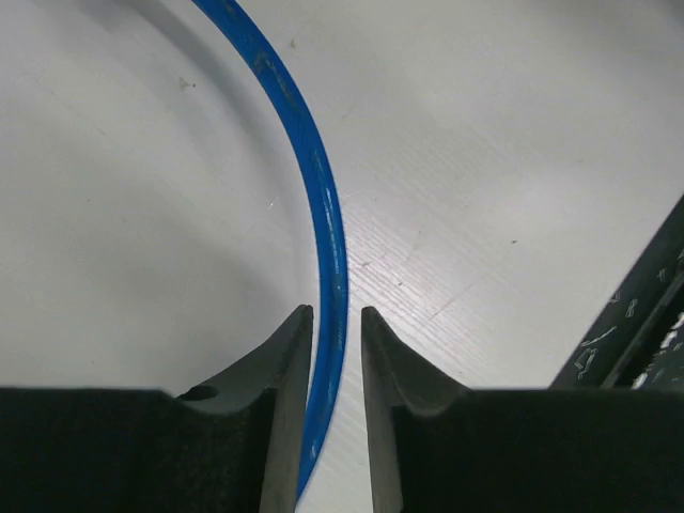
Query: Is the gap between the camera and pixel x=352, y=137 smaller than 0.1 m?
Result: Nope
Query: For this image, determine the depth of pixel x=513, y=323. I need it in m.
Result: 0.24 m, roughly.
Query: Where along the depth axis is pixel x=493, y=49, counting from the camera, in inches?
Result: The depth is 9 in.
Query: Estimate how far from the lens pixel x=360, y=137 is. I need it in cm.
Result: Close to 23 cm.
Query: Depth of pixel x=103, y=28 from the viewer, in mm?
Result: Roughly 208 mm.
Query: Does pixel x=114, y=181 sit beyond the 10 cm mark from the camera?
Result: Yep
